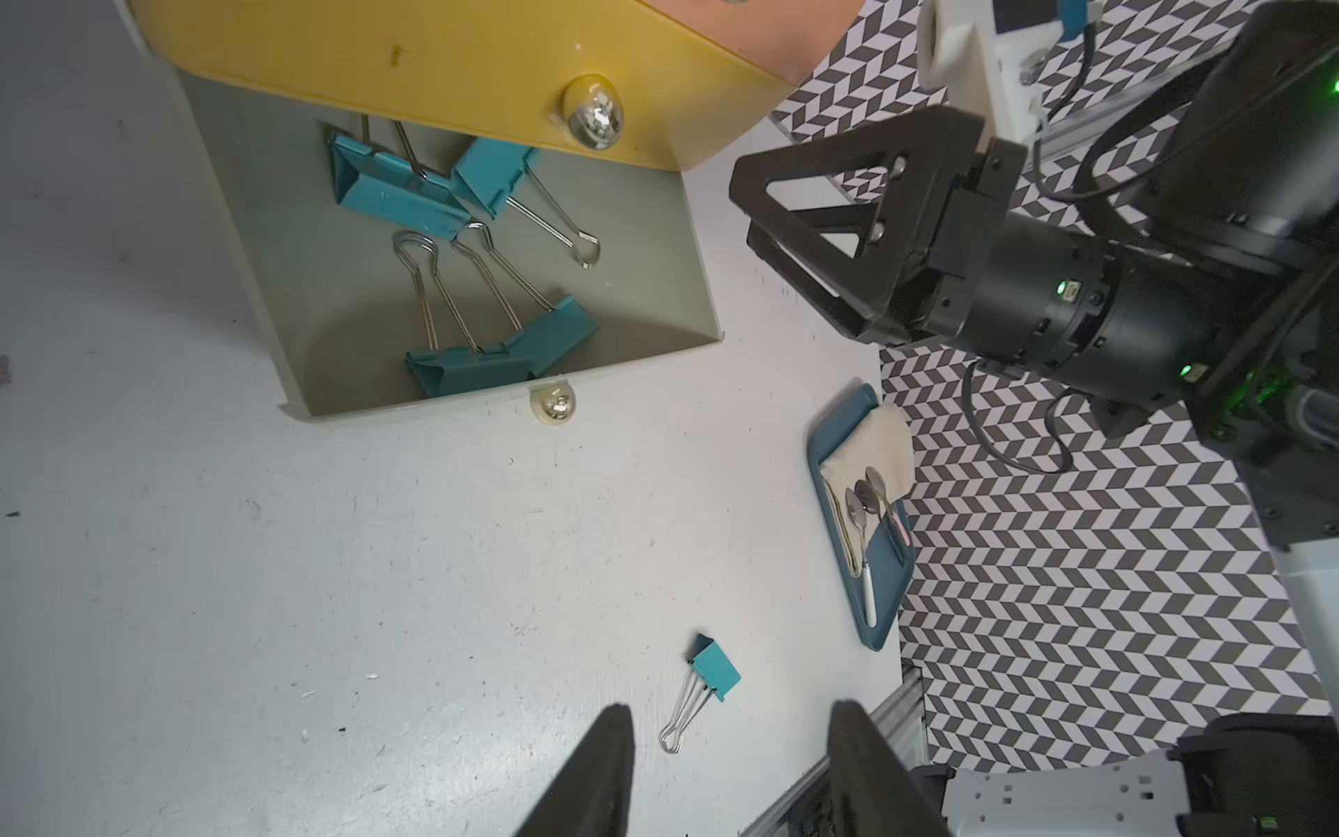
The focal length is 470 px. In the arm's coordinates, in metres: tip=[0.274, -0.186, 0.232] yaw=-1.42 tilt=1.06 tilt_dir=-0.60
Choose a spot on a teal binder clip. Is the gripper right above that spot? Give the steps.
Teal binder clip: at (388, 187)
Spot straight below the gripper: (369, 626)
Error right in the image: about -0.028 m (measured in the arm's xy plane; from this camera angle, the point appears right of the landing spot)
Error up in the image: about 0.195 m
Image right, in the arm's axes = (cos(yaw), sin(yaw)) = (cos(-1.42), sin(-1.42)) = (0.150, -0.989)
Image up, in the arm's axes = (-sin(yaw), cos(yaw)) = (0.989, 0.150)
Move = error right * image right + error up * image up = -0.028 * (0.150, -0.989) + 0.195 * (0.989, 0.150) = (0.189, 0.057) m
Target = tip + move = (0.274, -0.186) + (0.189, 0.057) = (0.463, -0.129) m
Distance to move = sqrt(0.189^2 + 0.057^2) = 0.197 m
Lined up (within 0.02 m)? 0.197 >= 0.02, so no
